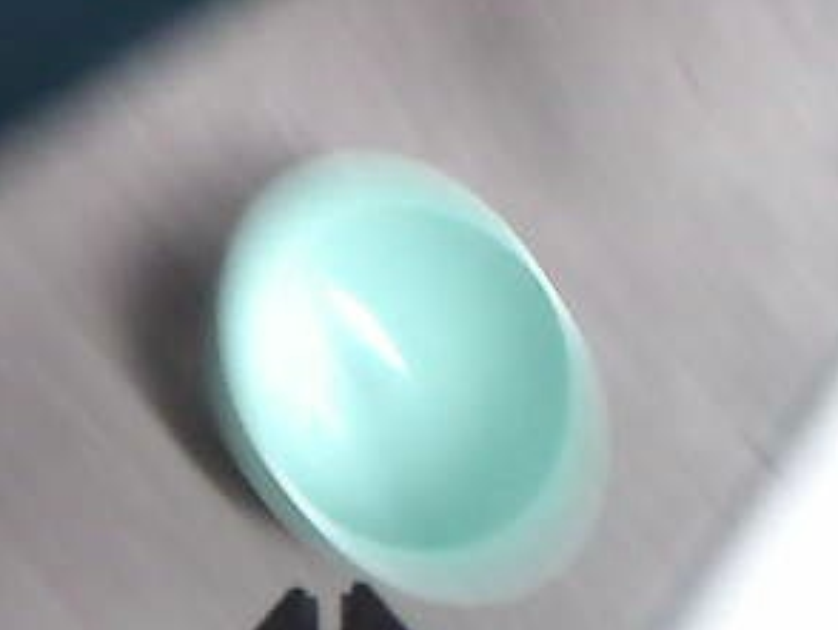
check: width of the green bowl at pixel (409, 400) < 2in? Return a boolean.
false
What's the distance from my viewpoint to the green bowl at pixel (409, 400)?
Around 17.2in.
